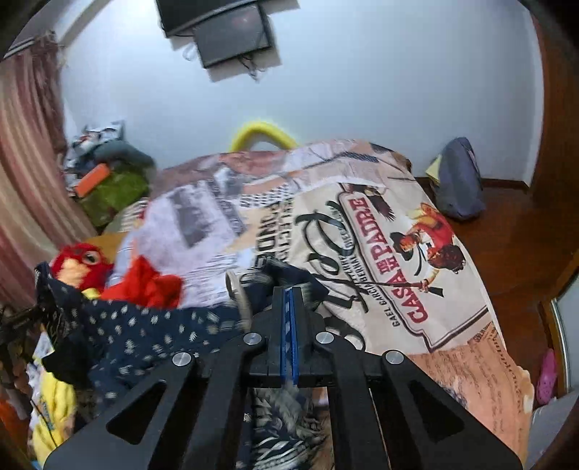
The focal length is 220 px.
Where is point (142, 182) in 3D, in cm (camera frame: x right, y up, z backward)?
(-112.1, 46.0, -148.2)

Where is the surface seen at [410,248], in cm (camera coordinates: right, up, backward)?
(22.5, -1.4, -34.7)

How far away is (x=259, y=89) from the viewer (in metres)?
1.029

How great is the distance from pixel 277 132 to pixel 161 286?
1.109m

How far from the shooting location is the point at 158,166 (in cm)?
146.0

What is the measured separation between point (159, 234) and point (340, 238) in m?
0.411

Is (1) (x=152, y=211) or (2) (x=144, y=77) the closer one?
(1) (x=152, y=211)

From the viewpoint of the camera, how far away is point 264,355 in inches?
2.80

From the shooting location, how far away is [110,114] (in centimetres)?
113.9

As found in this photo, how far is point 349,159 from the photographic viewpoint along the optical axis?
18.93 inches

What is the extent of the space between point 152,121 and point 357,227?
5.100ft

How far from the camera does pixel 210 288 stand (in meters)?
0.343

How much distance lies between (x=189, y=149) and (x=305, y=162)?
1162 millimetres

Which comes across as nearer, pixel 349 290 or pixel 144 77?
pixel 349 290

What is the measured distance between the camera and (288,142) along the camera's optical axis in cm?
121.2

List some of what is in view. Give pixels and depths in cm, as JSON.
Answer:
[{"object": "grey bag", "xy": [460, 181], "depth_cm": 91.0}]

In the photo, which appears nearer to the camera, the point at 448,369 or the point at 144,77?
the point at 448,369

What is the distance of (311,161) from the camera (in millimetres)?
521
